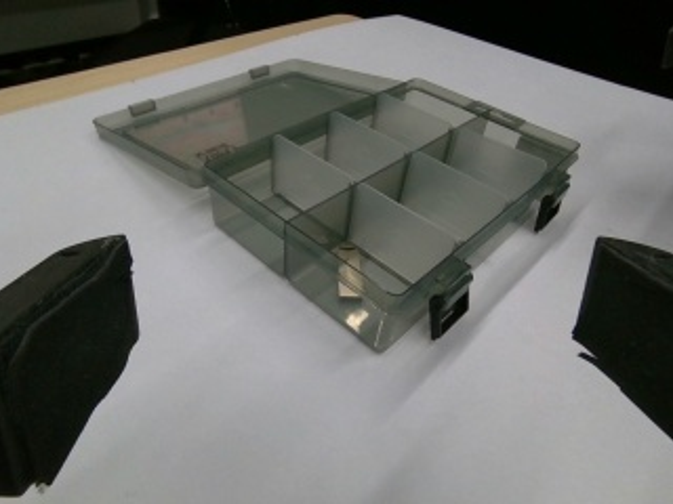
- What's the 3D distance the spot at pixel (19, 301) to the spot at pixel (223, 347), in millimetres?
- 143 mm.
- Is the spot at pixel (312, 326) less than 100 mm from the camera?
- Nope.
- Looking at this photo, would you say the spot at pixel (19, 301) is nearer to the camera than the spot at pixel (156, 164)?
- Yep.
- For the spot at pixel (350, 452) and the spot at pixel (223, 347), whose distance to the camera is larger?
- The spot at pixel (223, 347).
